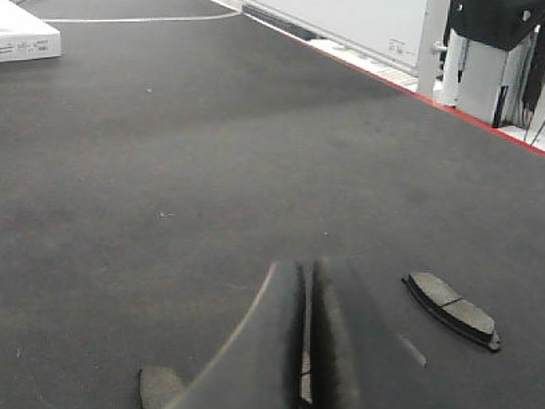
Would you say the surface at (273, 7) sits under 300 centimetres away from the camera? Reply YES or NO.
YES.
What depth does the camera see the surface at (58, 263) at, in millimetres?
It's 636 millimetres away.
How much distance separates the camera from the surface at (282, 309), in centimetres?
Around 10.8 centimetres.
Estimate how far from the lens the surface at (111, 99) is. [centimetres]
About 104.0 centimetres from the camera.
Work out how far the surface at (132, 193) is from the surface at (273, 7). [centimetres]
Around 103.3 centimetres, point to point.
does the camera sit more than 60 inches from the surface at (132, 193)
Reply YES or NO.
NO.
